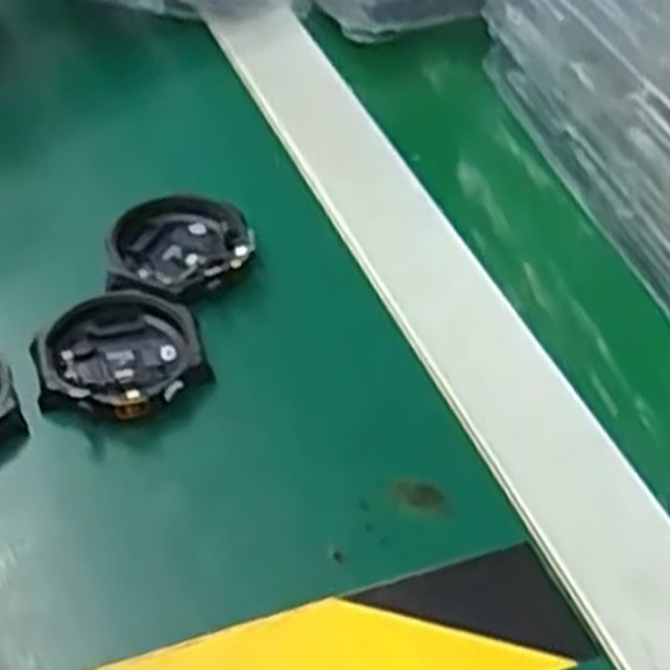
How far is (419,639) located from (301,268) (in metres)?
0.152

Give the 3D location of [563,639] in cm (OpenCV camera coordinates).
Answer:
(6.1, 8.1, 29.6)

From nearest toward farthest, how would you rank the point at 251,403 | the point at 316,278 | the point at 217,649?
the point at 217,649
the point at 251,403
the point at 316,278

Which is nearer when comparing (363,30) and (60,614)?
(60,614)

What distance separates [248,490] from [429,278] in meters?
0.134

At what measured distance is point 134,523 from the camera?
31.7 centimetres

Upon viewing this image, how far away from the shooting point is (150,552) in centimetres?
31.0

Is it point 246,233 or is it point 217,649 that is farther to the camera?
point 246,233

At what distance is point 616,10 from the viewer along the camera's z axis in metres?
0.389

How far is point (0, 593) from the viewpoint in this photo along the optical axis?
0.963 feet

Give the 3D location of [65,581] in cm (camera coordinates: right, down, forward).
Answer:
(-7.5, 6.9, 30.0)

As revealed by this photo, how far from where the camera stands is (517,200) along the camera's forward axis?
511 millimetres

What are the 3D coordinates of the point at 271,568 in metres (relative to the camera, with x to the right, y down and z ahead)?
(-0.018, 0.065, 0.306)

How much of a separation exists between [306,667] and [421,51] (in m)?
0.367

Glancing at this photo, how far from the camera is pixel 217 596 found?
0.299m

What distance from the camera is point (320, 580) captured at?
0.304 meters

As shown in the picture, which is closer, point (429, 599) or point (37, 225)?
point (429, 599)

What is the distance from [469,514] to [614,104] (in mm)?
160

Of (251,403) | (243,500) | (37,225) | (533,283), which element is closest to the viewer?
(243,500)

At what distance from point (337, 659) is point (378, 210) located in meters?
0.197

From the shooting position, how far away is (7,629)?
286 millimetres

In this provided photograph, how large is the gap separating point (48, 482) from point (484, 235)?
0.271 metres

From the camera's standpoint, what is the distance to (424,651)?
0.955 feet
